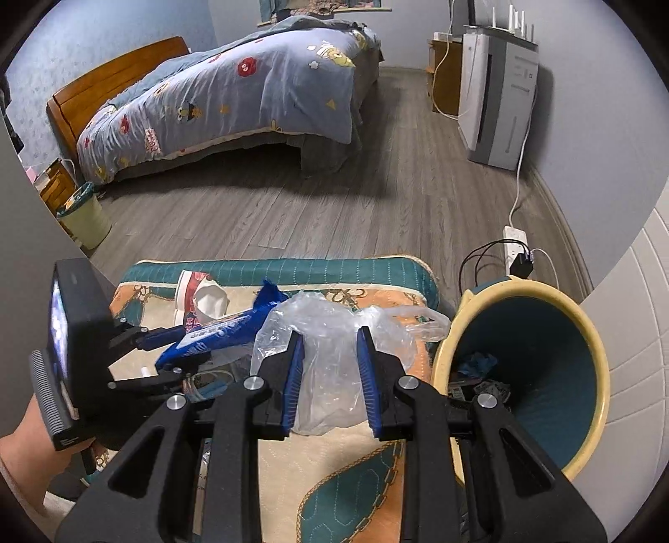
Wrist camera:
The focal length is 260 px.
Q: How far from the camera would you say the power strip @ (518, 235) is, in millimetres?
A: About 597 millimetres.
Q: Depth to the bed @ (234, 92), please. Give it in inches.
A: About 26 inches.
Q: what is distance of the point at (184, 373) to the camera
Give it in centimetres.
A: About 18 centimetres.
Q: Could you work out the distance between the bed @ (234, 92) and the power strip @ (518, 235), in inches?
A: About 40 inches.
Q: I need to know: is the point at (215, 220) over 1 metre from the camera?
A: Nope.
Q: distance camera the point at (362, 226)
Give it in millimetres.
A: About 713 millimetres.
